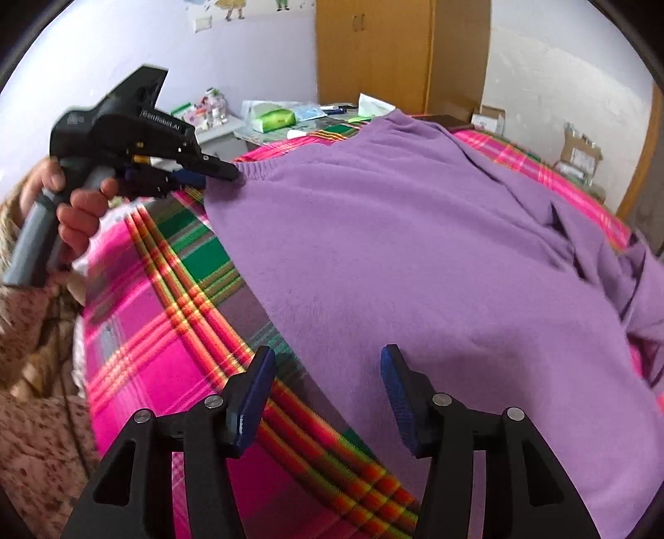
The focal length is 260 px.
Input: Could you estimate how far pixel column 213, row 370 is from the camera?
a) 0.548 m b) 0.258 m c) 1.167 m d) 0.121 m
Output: d
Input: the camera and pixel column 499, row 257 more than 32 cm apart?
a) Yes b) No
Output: b
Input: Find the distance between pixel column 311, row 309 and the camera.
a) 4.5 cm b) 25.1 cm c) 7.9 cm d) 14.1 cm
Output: d
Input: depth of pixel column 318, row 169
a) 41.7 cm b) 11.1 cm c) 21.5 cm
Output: c
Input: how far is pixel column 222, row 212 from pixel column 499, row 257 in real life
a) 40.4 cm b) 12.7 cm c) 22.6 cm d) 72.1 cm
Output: c
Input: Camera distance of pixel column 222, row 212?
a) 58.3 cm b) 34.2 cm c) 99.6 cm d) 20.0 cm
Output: d
